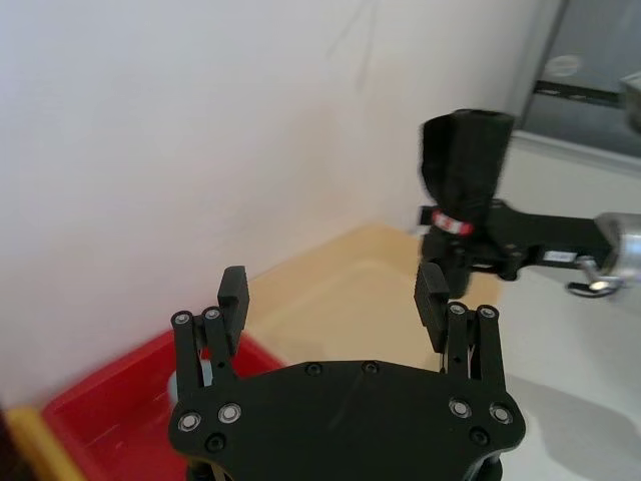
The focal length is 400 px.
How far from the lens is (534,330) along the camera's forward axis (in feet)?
2.447

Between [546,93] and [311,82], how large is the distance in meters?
1.007

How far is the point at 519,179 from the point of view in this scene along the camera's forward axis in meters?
0.947

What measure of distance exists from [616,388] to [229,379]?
0.754 meters

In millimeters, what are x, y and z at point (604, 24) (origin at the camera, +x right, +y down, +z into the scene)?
(751, -571, 1030)

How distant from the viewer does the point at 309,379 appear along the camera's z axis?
0.382 feet

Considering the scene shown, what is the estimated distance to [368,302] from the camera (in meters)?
0.667

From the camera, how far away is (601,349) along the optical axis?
742 mm

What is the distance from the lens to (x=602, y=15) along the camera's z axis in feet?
3.365

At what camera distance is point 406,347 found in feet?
1.939

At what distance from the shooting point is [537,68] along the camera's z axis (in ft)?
3.605

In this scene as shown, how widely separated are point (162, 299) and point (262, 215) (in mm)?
151

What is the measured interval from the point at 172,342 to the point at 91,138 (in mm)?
223

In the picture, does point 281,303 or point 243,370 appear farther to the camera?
point 281,303

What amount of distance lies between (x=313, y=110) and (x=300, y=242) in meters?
0.187

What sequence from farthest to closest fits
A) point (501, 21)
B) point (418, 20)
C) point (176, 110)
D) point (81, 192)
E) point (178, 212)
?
point (501, 21), point (418, 20), point (178, 212), point (176, 110), point (81, 192)

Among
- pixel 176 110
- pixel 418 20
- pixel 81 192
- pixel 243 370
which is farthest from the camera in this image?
pixel 418 20

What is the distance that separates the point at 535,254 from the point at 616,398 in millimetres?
496

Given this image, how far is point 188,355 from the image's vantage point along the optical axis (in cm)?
14.5

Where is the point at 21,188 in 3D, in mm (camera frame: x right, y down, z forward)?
(-200, -35, 262)

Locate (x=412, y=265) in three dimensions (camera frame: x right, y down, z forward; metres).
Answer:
(0.170, 0.044, 0.726)

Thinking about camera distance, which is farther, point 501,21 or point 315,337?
point 501,21

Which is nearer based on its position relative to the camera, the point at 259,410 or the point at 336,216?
the point at 259,410
